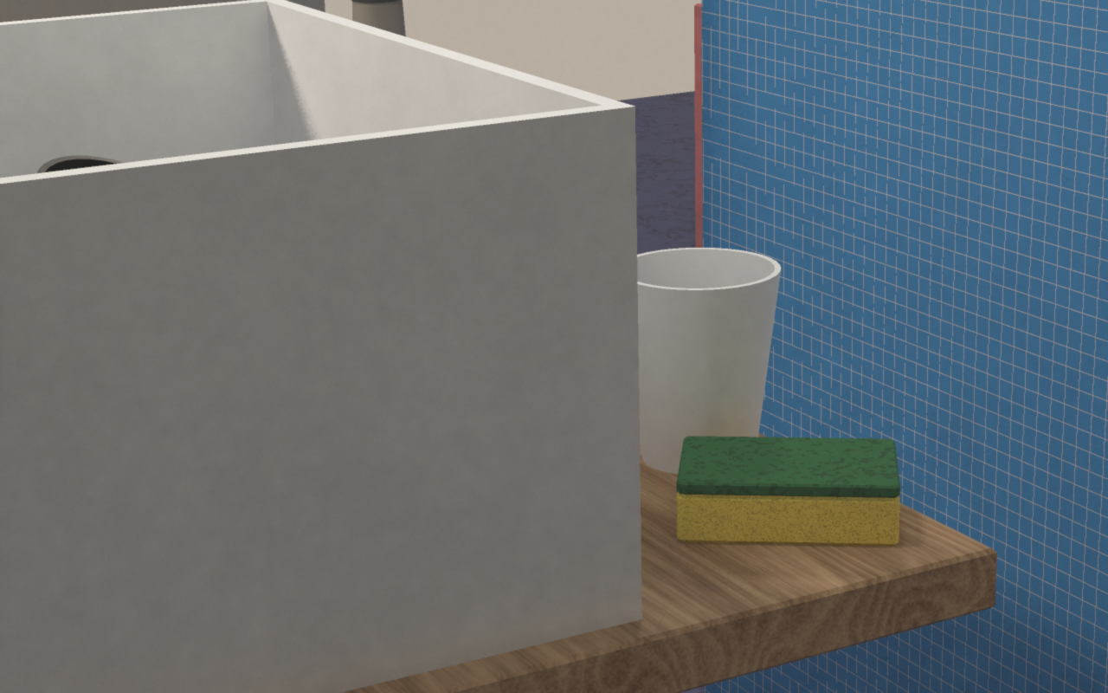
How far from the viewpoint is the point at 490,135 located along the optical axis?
0.82 meters

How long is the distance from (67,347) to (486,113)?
0.839 ft

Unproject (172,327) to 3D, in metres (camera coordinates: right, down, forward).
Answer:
(-0.139, -0.007, 0.778)

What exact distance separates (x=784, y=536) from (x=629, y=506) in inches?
4.67

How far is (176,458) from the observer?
79.1 centimetres

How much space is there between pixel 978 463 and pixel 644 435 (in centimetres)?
53.6

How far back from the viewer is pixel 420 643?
2.824 ft

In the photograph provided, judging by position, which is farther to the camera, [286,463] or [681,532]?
[681,532]

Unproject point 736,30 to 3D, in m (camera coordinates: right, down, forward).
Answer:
(0.148, -0.257, 1.742)

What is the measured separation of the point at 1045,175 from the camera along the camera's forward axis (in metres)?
1.44

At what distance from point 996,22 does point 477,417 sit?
0.74 m

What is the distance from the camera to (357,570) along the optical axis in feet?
2.75

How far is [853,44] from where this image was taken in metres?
1.60

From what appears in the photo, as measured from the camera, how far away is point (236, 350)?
31.18 inches

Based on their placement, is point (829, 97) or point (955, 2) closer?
point (955, 2)

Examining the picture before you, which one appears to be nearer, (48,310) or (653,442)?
(48,310)

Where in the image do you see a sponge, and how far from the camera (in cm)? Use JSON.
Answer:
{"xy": [789, 491], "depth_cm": 97.6}

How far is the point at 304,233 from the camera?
79.3 cm
